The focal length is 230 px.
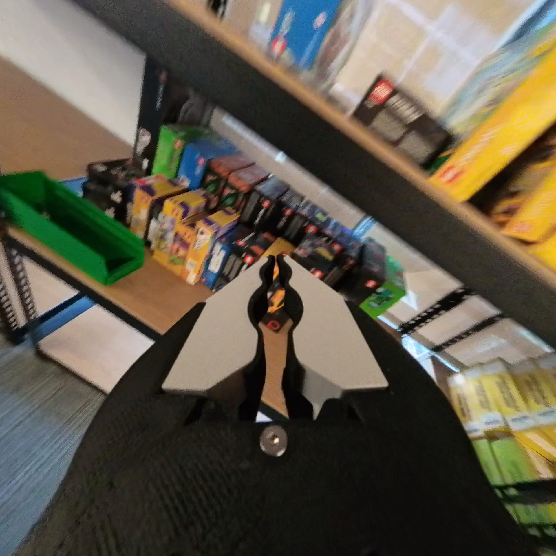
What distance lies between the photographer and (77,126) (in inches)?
34.75

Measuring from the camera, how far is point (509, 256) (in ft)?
0.795

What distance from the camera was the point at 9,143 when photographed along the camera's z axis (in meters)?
0.673

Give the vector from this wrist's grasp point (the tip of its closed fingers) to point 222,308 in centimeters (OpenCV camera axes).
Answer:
(-2.1, 2.5, -6.0)

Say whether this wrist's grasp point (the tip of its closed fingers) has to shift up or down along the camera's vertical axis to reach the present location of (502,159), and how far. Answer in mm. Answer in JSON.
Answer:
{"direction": "up", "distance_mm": 139}

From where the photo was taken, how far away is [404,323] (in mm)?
1022

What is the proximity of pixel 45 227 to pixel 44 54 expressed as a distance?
965 mm

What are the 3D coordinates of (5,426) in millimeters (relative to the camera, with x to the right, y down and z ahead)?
(-890, 486, 761)

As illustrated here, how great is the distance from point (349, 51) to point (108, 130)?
98.9 cm

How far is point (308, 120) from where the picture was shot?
0.236m

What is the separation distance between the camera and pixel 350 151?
238mm

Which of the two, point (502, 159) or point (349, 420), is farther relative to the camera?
point (502, 159)

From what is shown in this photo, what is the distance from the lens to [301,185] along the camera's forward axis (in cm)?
85.5

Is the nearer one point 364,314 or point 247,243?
point 364,314

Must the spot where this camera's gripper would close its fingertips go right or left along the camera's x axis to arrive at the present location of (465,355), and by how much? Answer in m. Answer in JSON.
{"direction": "right", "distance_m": 0.807}

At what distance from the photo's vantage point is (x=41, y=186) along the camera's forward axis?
0.550m

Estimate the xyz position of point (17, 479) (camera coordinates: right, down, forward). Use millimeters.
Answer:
(-789, 610, 707)

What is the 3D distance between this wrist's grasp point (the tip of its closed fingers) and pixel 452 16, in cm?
83.6

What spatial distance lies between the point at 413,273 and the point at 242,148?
79.8 cm

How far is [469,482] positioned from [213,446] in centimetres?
5.3

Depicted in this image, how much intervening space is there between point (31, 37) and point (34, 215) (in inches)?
39.16

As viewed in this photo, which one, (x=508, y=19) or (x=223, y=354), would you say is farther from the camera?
(x=508, y=19)

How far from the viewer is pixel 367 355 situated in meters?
0.073

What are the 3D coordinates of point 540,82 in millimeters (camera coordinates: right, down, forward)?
(289, -215, 257)

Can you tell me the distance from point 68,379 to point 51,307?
30.3cm

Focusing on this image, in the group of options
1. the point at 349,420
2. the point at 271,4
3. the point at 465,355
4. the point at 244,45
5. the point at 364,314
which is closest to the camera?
the point at 349,420

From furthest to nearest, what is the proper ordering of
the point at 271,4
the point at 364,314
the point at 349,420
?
the point at 271,4 > the point at 364,314 > the point at 349,420
